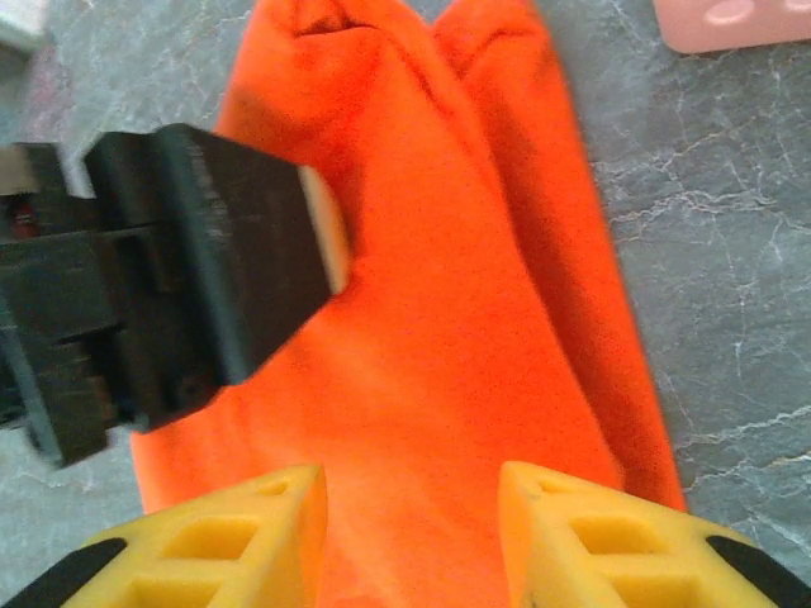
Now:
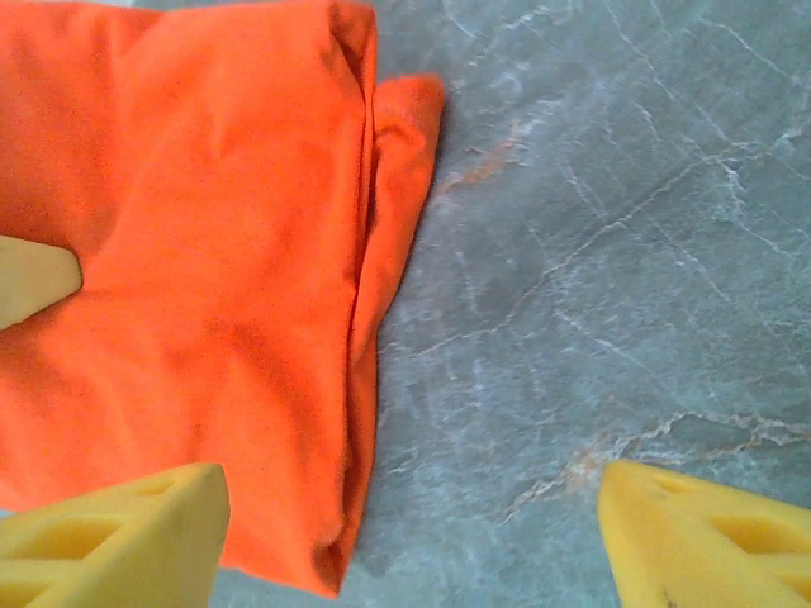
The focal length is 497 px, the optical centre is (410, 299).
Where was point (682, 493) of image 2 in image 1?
on the gripper
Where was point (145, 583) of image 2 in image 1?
on the gripper
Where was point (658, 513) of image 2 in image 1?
on the gripper
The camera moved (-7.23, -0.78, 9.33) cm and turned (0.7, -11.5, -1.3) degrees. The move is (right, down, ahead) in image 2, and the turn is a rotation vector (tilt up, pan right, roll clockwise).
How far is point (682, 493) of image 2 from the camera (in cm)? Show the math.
Same point in image 1: it moves with the camera, so can't triangulate
Estimated depth ≈ 7.5 cm
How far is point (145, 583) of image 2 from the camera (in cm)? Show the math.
Same point in image 1: it moves with the camera, so can't triangulate
Estimated depth ≈ 6.7 cm
